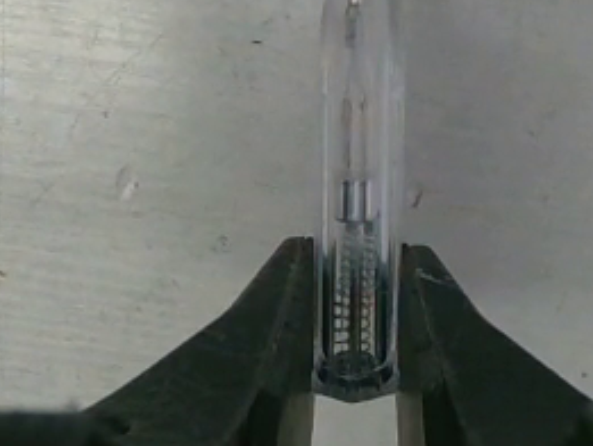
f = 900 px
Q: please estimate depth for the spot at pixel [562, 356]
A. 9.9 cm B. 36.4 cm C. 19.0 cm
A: C
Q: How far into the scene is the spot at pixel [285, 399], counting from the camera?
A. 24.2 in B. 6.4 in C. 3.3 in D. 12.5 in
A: C
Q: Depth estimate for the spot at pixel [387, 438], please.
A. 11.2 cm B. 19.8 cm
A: B
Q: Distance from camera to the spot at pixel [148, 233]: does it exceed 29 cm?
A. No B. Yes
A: A
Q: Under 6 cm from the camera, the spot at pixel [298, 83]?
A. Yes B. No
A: B
